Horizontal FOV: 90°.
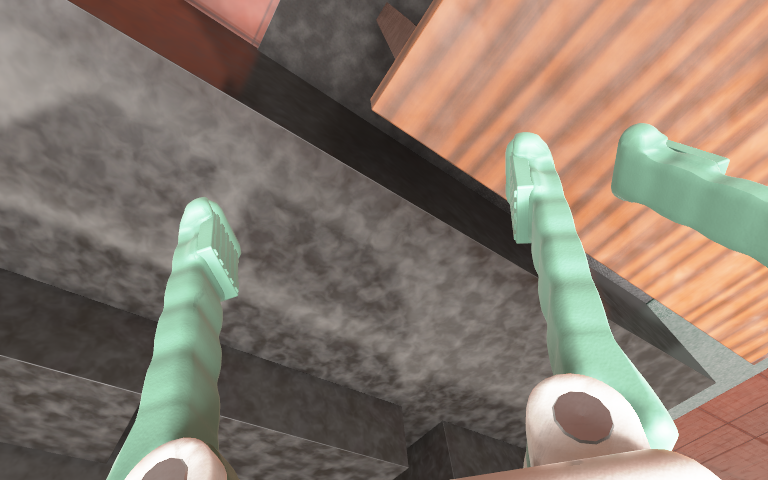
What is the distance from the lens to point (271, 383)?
1082 millimetres

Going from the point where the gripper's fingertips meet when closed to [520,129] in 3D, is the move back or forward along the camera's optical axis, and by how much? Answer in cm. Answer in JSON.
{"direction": "forward", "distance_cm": 23.3}

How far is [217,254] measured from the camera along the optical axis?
0.142m

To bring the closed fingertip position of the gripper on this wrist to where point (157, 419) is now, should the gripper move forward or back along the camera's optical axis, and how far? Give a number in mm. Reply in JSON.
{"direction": "back", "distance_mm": 90}

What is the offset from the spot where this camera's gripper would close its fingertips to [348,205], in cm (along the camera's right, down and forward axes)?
(-7.1, -5.7, 68.1)

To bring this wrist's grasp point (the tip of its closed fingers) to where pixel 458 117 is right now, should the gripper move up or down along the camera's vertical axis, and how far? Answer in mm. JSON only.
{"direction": "up", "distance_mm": 107}

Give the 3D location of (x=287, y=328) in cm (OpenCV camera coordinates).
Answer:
(-26.7, 24.5, 106.4)

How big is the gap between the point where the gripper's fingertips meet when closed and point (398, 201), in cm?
68.8

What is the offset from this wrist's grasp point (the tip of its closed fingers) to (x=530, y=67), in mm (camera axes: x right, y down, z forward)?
(151, -148, 198)

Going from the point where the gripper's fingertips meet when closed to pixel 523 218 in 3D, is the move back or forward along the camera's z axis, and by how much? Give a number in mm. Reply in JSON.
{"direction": "back", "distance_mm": 35}

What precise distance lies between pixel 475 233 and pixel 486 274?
0.113 metres

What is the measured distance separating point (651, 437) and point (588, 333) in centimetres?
2.2

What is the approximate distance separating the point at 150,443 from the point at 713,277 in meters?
0.703

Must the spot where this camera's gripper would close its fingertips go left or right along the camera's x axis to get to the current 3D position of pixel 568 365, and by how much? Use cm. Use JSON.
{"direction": "right", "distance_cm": 4.6}

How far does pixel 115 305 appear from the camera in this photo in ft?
3.208

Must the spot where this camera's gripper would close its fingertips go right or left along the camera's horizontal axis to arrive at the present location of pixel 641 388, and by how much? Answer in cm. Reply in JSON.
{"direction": "right", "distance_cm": 5.6}

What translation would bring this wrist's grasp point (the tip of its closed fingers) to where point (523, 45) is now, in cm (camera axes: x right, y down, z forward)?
(14.0, -16.3, 18.7)

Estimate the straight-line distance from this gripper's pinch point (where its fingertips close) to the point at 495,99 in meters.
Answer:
0.274

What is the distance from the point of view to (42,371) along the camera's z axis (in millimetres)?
807

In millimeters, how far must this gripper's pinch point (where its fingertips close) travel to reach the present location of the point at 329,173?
655
